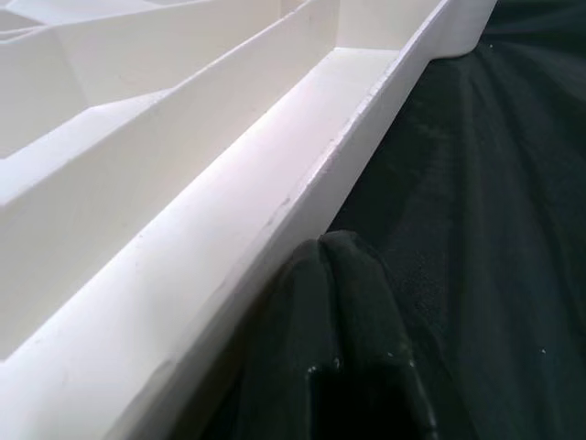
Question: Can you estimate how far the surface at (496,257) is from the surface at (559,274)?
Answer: 2.1 cm.

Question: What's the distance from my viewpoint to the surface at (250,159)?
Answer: 17.4 cm.

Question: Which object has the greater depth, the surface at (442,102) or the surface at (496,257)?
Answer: The surface at (442,102).

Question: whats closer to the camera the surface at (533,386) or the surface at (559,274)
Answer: The surface at (533,386).

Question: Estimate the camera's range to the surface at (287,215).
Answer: 7.6 cm.

